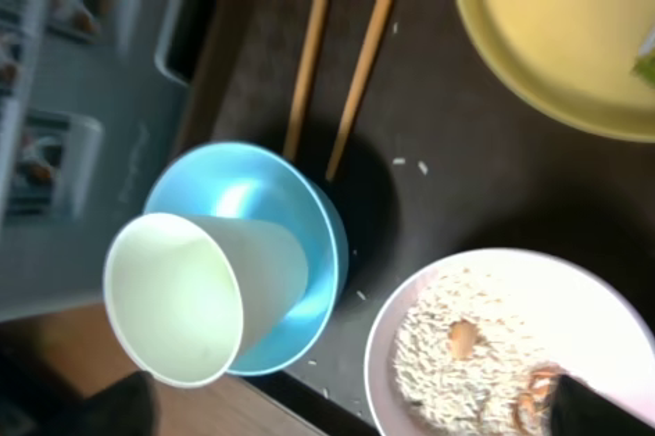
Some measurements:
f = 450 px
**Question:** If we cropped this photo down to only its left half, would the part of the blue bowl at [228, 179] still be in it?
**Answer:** Yes.

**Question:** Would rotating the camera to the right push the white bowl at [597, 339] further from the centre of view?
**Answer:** No.

